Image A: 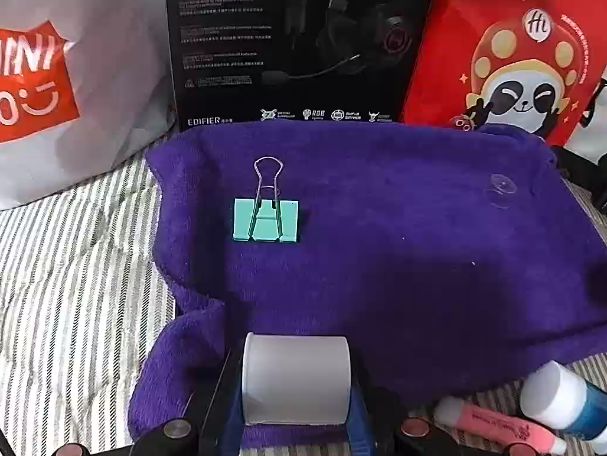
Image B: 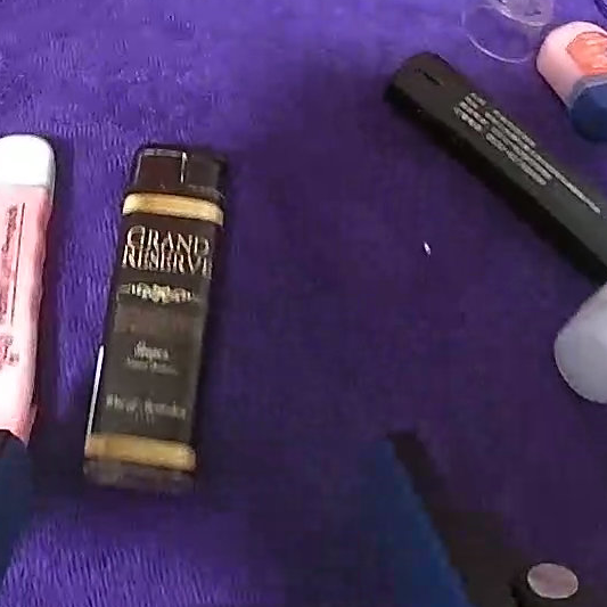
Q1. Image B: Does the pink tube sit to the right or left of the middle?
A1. left

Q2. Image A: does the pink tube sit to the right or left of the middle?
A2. right

